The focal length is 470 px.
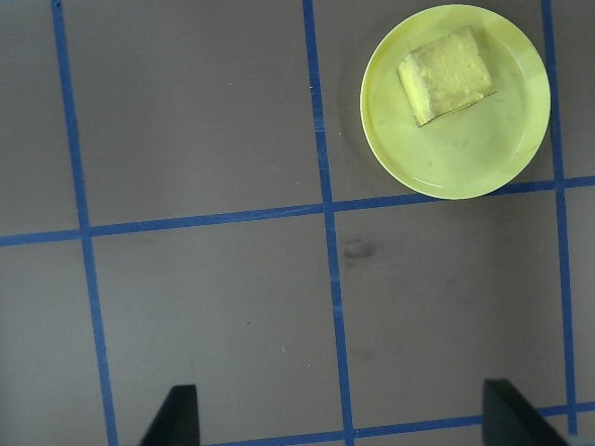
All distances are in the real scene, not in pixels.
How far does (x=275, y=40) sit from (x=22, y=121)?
0.261 m

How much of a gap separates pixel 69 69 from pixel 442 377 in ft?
1.605

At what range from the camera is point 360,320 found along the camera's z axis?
1.582 feet

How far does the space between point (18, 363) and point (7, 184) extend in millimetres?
184

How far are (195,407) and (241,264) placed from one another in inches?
13.14

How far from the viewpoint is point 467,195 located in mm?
459

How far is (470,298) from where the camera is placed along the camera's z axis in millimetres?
482

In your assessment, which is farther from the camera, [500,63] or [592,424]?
[592,424]

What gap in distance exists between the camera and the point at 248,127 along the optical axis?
463 mm

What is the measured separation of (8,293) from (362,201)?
1.214ft

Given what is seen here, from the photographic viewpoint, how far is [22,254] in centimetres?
47.1

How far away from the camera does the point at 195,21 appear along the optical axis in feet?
1.489

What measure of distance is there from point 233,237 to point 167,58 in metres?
0.188

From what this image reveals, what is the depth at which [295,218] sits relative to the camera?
47.2 centimetres

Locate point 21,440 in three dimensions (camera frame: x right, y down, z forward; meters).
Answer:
(-0.287, 0.226, 0.489)

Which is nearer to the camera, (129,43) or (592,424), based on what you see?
(129,43)

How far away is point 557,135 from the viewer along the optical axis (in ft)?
1.537

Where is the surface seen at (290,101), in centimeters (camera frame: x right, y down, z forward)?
(-0.7, -12.1, 46.2)

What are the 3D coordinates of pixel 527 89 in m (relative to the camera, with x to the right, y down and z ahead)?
(0.229, -0.133, 0.458)

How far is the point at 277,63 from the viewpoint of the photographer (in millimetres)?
458
